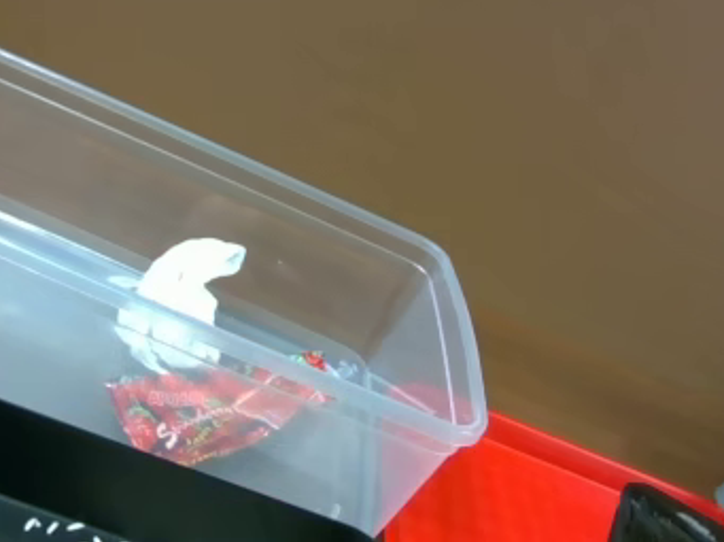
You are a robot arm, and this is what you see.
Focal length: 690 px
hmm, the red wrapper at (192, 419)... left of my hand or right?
Left.
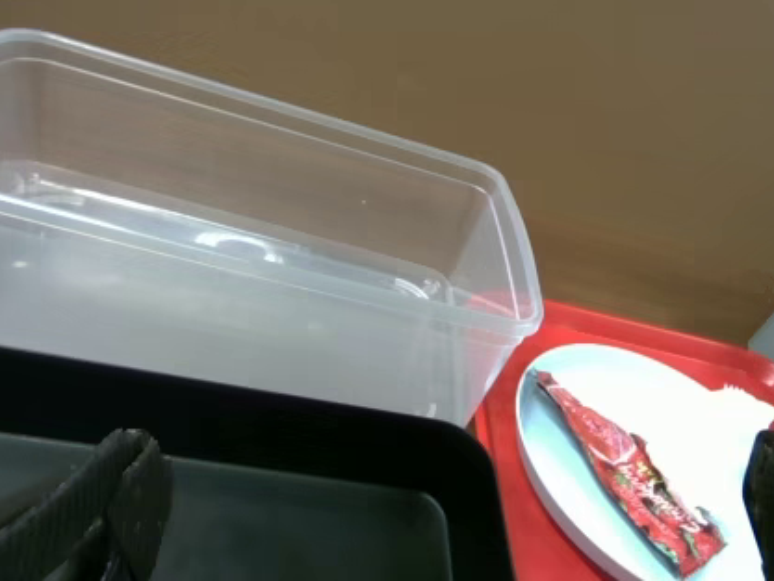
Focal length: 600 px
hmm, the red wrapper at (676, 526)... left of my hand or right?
Right.
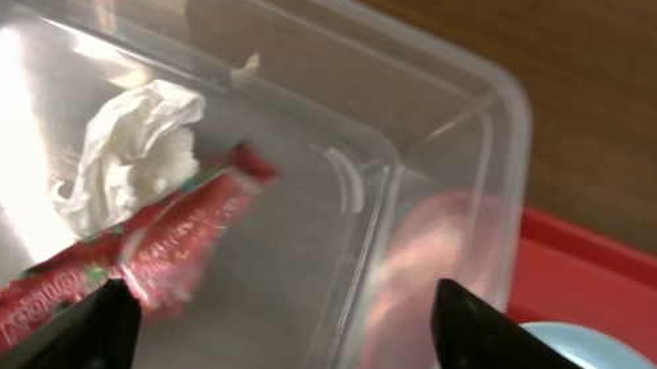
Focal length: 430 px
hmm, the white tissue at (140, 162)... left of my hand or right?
Left.
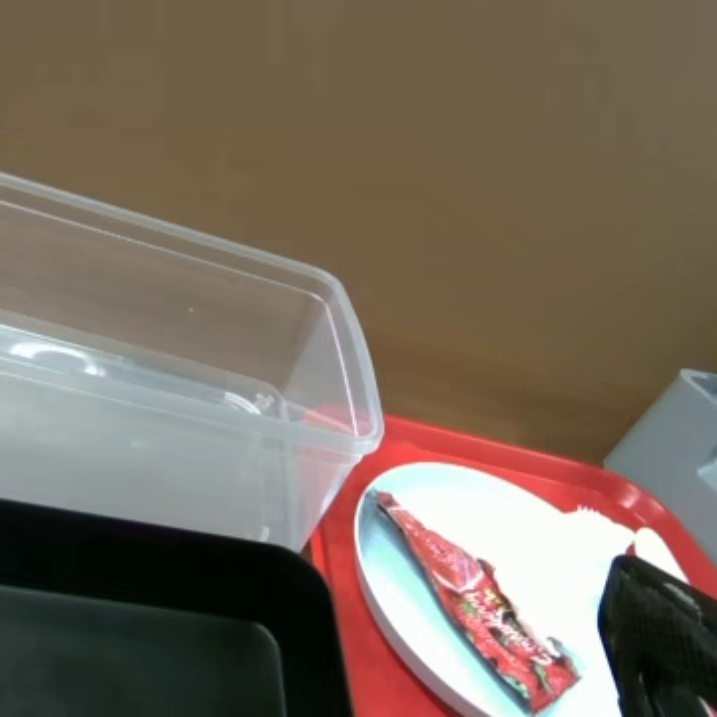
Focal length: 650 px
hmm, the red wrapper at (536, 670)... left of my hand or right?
Right.
